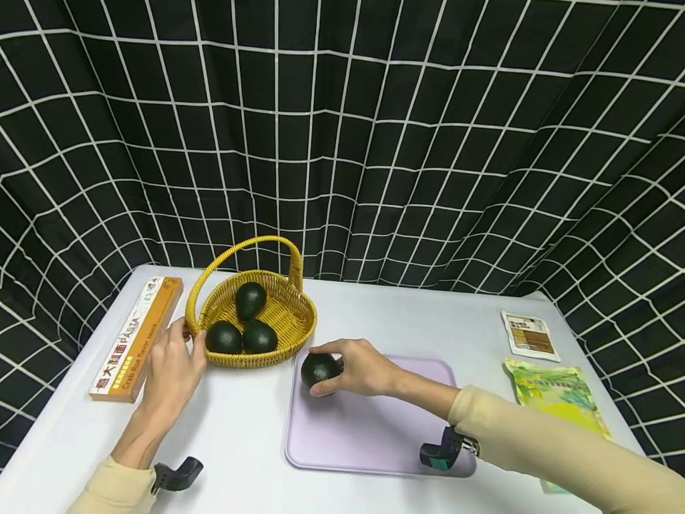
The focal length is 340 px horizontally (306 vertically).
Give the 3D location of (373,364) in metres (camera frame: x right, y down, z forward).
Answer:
(0.041, 0.161, 0.461)

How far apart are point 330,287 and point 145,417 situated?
1.569 ft

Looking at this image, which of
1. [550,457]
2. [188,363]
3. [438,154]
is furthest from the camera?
[438,154]

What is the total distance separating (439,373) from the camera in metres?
0.650

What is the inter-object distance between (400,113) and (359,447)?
57.3 centimetres

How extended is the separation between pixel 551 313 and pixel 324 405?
0.581 metres

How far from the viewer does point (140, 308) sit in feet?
2.111

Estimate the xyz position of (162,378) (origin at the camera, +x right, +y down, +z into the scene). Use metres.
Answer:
(-0.238, 0.178, 0.434)

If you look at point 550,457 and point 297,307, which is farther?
point 297,307

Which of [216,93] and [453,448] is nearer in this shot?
[453,448]

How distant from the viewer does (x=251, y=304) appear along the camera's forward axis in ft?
2.164

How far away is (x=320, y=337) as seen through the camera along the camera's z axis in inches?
27.31

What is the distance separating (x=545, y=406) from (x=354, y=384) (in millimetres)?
366

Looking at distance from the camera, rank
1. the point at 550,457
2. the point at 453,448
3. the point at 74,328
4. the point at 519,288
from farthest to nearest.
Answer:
the point at 519,288
the point at 74,328
the point at 453,448
the point at 550,457

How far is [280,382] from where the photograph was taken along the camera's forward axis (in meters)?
0.602

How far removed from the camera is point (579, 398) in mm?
634

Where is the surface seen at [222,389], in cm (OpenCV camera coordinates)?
(-20.9, 25.6, 57.6)

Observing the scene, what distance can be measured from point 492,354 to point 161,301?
0.678m

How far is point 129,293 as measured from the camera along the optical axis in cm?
69.5

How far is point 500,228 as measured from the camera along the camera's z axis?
725 millimetres

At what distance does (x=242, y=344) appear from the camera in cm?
61.1

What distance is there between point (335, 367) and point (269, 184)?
14.18 inches

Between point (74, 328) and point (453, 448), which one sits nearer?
point (453, 448)
